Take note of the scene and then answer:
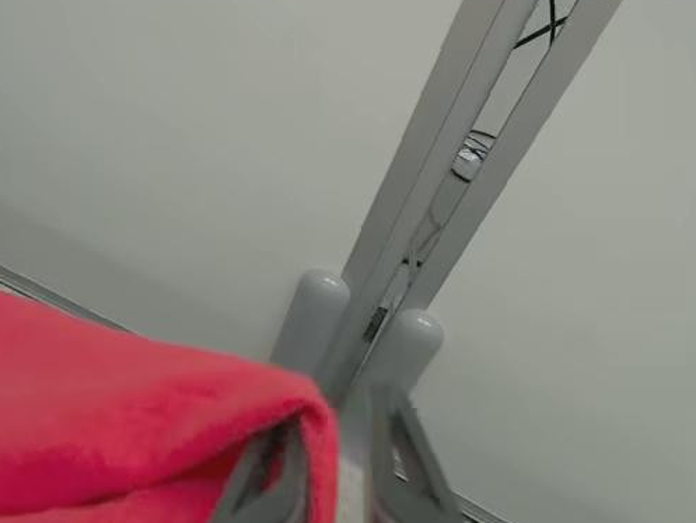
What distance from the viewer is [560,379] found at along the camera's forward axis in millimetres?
484

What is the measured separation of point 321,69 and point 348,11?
3.6 cm

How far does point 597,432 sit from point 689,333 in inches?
4.05

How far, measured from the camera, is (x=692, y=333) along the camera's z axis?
442 mm

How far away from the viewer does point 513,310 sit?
463 mm

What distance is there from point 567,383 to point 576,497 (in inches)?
4.27

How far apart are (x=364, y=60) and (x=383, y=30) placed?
0.066 ft

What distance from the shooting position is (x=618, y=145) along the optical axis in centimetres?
39.2

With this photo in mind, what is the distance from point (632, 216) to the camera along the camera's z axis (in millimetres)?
412

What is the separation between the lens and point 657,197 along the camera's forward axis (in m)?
0.401

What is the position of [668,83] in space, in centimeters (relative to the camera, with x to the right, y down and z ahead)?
(16.6, -9.2, 36.8)

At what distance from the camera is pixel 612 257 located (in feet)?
1.407

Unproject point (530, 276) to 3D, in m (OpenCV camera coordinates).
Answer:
(0.116, 0.010, 0.447)

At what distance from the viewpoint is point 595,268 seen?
43.5 centimetres

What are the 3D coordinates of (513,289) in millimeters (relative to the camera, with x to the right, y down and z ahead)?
(107, 19, 455)

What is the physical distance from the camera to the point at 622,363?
1.531 ft
